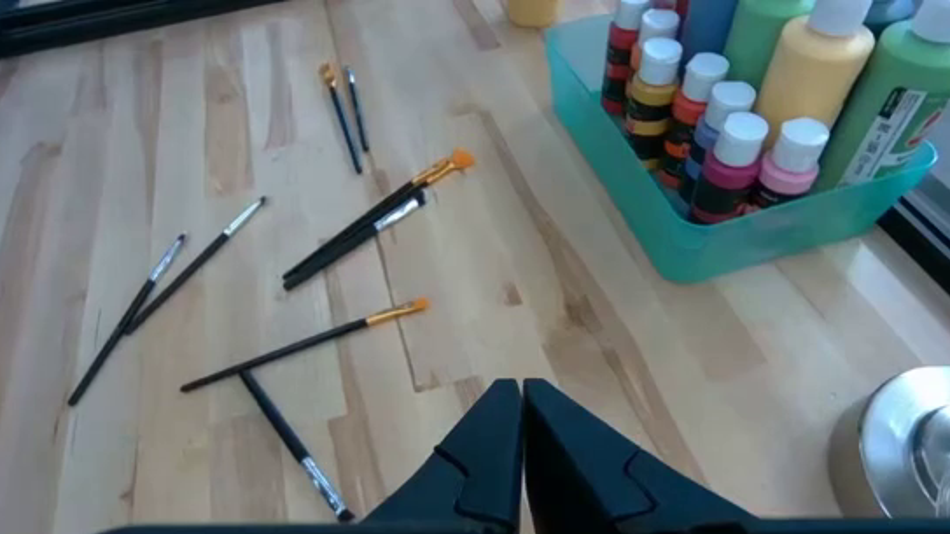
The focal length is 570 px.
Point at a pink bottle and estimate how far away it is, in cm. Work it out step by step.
Pixel: (789, 163)
Endpoints: (777, 204), (807, 118)
Size in the image = sqrt((807 - 777)^2 + (204 - 118)^2) = 91 px
Real size: about 5.2 cm
Depth = focal length * real size / size in the image = 570 * 5.2 / 91 = 32.6 cm
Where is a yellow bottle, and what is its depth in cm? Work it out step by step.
Pixel: (824, 44)
Endpoints: (776, 52), (849, 88)
Size in the image = sqrt((849 - 776)^2 + (88 - 52)^2) = 81 px
Real size: about 4.7 cm
Depth = focal length * real size / size in the image = 570 * 4.7 / 81 = 33.1 cm
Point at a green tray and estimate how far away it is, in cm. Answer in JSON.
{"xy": [697, 252], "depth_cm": 36.2}
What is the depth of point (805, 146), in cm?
32.2
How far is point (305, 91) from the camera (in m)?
0.560
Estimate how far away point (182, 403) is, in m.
0.364
